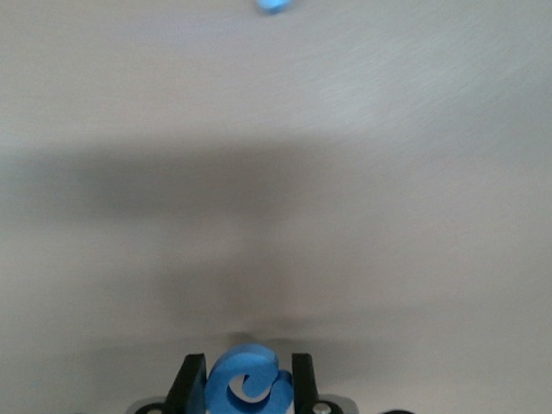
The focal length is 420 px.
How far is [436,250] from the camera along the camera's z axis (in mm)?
157

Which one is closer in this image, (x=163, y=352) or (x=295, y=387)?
(x=295, y=387)

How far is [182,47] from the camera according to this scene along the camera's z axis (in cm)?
14.7

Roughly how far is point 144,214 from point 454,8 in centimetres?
13.1

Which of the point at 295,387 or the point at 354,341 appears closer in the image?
the point at 295,387

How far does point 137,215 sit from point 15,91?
0.061 metres

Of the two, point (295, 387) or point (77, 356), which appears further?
point (77, 356)

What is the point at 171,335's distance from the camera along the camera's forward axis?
162 mm

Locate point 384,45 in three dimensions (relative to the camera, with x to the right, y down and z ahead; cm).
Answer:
(3.8, -5.6, 14.7)

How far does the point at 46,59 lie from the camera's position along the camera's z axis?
147 millimetres

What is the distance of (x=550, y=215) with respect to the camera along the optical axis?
155mm

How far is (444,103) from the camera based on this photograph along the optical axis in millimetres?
149

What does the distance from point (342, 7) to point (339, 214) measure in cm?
7.2

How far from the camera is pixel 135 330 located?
16.2 centimetres

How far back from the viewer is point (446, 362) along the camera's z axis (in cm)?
16.3

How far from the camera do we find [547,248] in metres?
0.157

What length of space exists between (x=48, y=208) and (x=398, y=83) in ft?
0.444

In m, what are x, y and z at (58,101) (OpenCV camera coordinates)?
(-0.077, -0.038, 0.149)

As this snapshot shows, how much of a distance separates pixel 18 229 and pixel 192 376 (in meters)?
0.086

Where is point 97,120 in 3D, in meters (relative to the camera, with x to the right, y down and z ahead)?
(-0.064, -0.031, 0.150)

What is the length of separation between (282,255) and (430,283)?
0.058 meters
